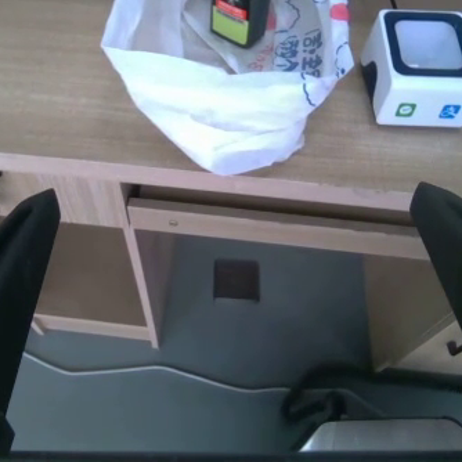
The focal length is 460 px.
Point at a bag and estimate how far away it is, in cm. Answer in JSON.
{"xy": [226, 96], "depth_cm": 40.6}
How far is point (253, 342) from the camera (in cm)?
108.2
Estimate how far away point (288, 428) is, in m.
0.985
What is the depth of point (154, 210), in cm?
54.3
